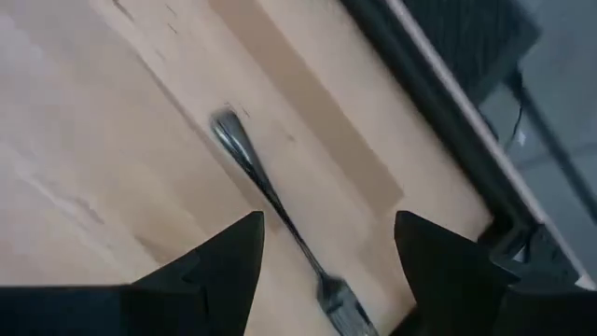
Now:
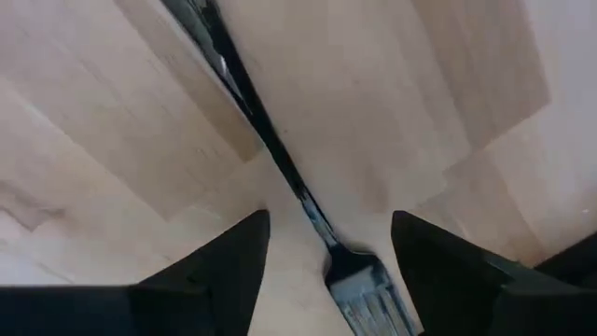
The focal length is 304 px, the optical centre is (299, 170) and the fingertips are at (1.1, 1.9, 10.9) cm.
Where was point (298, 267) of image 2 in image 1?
[295, 289]
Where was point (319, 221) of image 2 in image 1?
[312, 259]
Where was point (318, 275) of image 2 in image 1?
[314, 295]
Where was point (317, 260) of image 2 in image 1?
[310, 284]
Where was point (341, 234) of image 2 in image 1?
[324, 267]
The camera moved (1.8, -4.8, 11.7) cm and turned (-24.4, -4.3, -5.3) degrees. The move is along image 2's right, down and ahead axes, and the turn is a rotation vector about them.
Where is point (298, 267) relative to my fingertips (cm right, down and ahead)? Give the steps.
Match in image 1: (295, 289)
Lens distortion: small
Corrected for the turn = (295, 289) rotated by (24.4, 4.3, 5.3) degrees = (313, 154)
Disparity in y = 154 - 267 = -113 px
Pixels from centre = 154 - 170 = -16 px
Depth = (focal length * move down - pixels from centre * move ahead) / disparity = (304 * (-4.8) - (-16) * 11.7) / (-113) = (-1459.2 - (-187.2)) / (-113) = -1272 / (-113) = 11.3 cm
Right of the camera = (x - centre x) * depth / focal length = (298 - 299) * 11.3 / 304 = 0.0 cm
Down from the camera = (y - centre y) * depth / focal length = (267 - 170) * 11.3 / 304 = 3.6 cm
Offset = (right, down, depth) - fingertips = (0.0, 3.6, 11.3) - (1.1, 1.9, 10.9) = (-1.1, 1.7, 0.4) cm
If I closed now, would that point be between the fingertips? maybe
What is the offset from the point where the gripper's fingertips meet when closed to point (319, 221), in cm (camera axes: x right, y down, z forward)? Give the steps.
Match in image 1: (312, 259)
Lens distortion: small
Corrected for the turn = (312, 259) rotated by (24.4, 4.3, 5.3) degrees = (332, 129)
Disparity in y = 129 - 221 = -92 px
Pixels from centre = 129 - 170 = -41 px
Depth = (focal length * move down - pixels from centre * move ahead) / disparity = (304 * (-4.8) - (-41) * 11.7) / (-92) = (-1459.2 - (-479.7)) / (-92) = -979.5 / (-92) = 10.6 cm
Right of the camera = (x - centre x) * depth / focal length = (319 - 299) * 10.6 / 304 = 0.7 cm
Down from the camera = (y - centre y) * depth / focal length = (221 - 170) * 10.6 / 304 = 1.8 cm
Offset = (right, down, depth) - fingertips = (0.7, 1.8, 10.6) - (1.1, 1.9, 10.9) = (-0.4, -0.1, -0.3) cm
If I closed now, would that point be between the fingertips? yes
